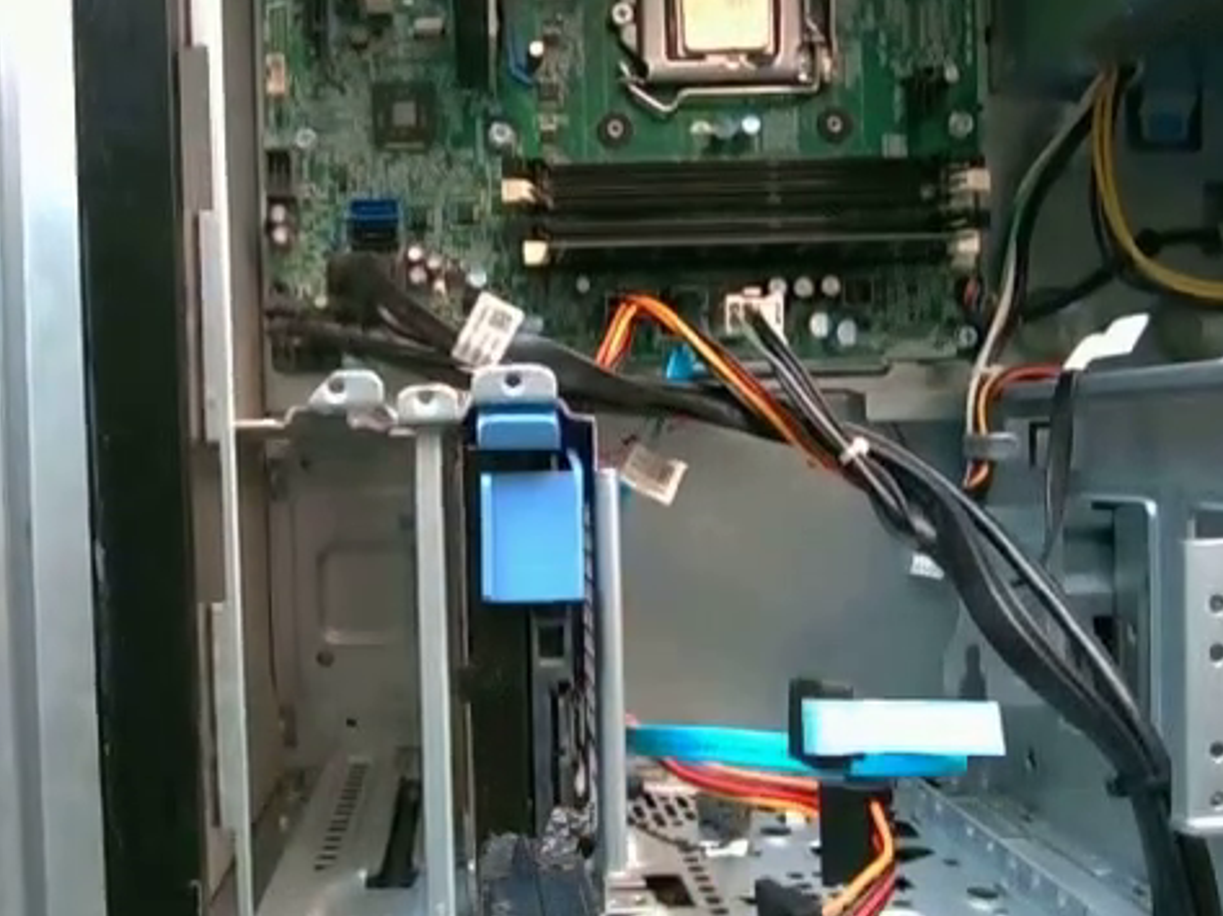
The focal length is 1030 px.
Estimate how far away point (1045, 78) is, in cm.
34.3
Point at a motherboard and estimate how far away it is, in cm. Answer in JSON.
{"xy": [570, 76], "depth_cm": 34.6}
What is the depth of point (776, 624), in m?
0.372
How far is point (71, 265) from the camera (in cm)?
36.3
